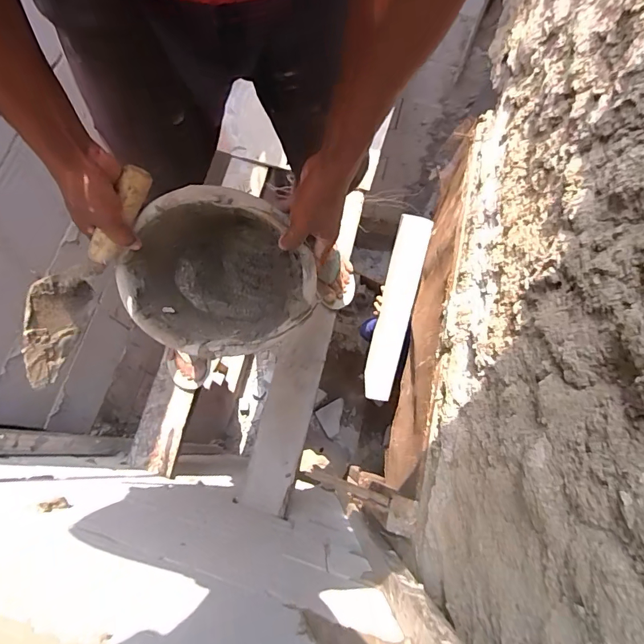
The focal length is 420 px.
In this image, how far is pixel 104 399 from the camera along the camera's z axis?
113.3cm

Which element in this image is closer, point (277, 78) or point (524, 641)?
point (524, 641)

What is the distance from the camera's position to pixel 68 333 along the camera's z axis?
1.907 ft

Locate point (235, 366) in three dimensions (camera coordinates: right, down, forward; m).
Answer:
(-0.575, 0.294, 2.817)

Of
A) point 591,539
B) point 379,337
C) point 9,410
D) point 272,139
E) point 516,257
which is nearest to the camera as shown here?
point 591,539

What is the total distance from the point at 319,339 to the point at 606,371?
2.505ft

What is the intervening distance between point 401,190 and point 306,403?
165.3 centimetres

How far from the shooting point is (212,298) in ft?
2.260

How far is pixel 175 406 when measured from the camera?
3.464 feet

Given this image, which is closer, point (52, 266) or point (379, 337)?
point (52, 266)

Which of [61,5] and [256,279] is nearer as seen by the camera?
[61,5]

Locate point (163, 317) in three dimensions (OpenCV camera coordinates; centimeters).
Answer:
(-22.8, -0.7, 61.2)

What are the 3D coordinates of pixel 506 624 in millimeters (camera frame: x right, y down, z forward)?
(177, 291, 407)

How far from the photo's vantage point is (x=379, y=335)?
4.783 ft

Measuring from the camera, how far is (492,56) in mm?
1081

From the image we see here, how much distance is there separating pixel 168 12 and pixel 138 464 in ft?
2.983

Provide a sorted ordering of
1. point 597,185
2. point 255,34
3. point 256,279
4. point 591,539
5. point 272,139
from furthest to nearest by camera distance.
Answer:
point 272,139
point 256,279
point 255,34
point 597,185
point 591,539

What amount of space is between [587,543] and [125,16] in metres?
0.675

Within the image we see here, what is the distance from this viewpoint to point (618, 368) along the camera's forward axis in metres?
0.362

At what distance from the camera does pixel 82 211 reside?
19.16 inches

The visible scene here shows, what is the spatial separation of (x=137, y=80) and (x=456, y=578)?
74.5cm

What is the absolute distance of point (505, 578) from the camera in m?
0.435

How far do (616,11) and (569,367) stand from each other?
1.412 ft
